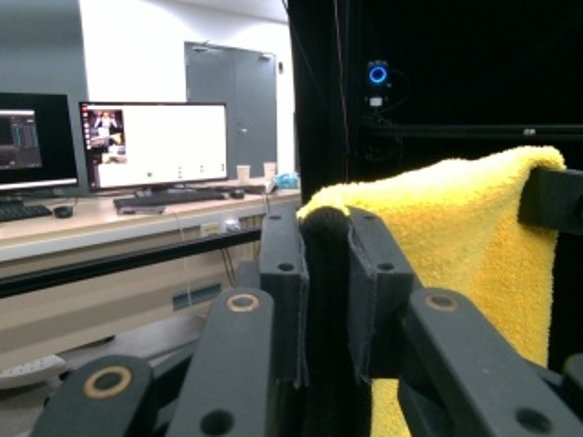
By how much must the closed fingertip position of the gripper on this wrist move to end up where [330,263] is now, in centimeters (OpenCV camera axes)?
(0.3, 0.3, -2.2)

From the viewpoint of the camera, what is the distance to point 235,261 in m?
1.671

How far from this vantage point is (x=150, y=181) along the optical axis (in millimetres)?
1708

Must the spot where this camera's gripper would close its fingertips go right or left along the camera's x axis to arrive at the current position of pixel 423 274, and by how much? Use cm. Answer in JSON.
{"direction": "right", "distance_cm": 3.6}

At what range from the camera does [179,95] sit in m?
4.517

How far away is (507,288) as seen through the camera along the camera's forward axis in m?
0.172

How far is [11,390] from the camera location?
1.562 m

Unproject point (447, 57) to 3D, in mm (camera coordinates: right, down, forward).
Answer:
(483, -502, 1239)

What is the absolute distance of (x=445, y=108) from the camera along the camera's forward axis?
127.9 cm

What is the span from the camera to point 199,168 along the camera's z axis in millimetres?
1821

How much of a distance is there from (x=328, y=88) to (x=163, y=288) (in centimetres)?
96.5

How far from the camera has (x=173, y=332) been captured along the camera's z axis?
2.026 meters

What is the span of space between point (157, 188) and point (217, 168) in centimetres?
29.6

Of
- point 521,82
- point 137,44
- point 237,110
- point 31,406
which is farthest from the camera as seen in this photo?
point 237,110

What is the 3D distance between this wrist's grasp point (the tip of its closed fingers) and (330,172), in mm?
1424

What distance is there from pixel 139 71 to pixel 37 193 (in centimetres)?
300.7

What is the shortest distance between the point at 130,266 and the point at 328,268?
1047 millimetres

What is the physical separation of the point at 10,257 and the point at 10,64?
905 mm

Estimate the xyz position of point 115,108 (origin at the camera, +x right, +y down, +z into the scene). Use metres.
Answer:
(-0.711, -0.445, 1.570)

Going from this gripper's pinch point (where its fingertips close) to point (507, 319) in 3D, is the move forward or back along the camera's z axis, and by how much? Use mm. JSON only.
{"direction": "forward", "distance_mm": 61}

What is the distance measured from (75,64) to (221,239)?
112.7 centimetres

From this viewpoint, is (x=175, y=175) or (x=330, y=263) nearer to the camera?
(x=330, y=263)

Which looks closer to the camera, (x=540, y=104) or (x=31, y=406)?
(x=540, y=104)

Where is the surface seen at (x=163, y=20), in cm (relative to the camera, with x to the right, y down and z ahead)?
(-139.9, -215.1, 423.8)

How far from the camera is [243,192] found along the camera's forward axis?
1.801m

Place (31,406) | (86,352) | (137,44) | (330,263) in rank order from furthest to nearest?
(137,44)
(86,352)
(31,406)
(330,263)

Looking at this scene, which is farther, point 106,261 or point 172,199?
point 172,199
